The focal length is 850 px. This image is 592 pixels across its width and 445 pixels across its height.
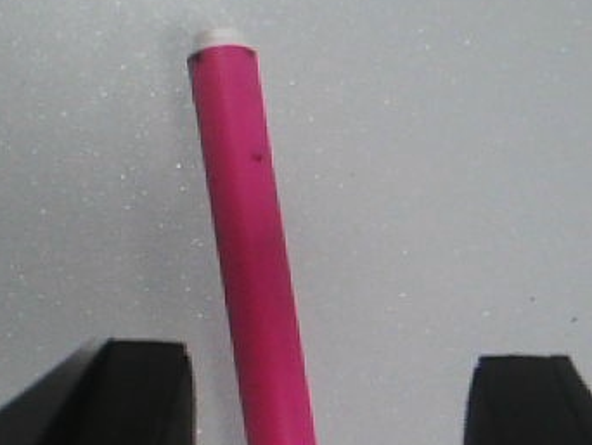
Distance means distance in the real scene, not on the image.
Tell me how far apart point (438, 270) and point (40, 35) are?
10.9cm

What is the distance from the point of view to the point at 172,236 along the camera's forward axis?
199mm

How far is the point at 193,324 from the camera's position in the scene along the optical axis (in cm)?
19.8

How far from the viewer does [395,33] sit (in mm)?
207

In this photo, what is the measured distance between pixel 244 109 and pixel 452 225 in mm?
58

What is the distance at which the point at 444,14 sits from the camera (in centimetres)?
20.9

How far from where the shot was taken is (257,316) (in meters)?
0.186

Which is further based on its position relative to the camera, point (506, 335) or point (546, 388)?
point (506, 335)

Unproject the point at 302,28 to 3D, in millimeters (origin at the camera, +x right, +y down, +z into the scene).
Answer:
(2, -47, 206)

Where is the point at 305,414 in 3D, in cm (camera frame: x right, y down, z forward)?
(0.2, 4.2, 18.8)

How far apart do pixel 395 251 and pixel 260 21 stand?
6.4 cm

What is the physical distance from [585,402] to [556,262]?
0.107 meters

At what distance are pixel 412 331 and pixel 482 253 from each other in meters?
0.025

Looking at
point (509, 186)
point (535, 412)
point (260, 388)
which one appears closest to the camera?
point (535, 412)

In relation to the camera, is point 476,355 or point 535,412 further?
point 476,355

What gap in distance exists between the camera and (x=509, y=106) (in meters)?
0.208

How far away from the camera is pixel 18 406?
0.319ft

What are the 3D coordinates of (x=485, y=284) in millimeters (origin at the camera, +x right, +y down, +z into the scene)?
(46, 15, 203)

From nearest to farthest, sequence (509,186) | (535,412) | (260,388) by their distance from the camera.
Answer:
1. (535,412)
2. (260,388)
3. (509,186)

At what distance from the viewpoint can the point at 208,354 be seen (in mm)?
198

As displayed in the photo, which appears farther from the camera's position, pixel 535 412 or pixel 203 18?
pixel 203 18

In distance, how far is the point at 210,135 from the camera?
19.0 cm

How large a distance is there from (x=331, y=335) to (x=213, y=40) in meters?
0.075
